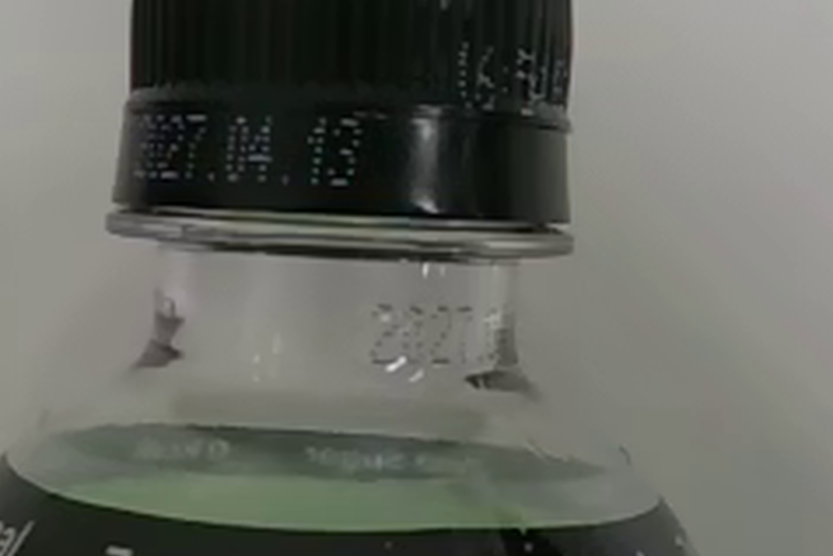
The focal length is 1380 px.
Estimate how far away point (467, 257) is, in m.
0.099
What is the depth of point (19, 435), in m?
0.150
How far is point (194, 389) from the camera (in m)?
0.101
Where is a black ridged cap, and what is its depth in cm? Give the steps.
Pixel: (260, 47)
Edge pixels: (133, 41), (567, 60)
Apparent span = √((567 - 133)² + (60 - 41)²) = 434 px
Real span ≈ 3.3 cm
Distance from the camera = focal length × real span / apparent span = 1380 × 3.3 / 434 = 10.5 cm
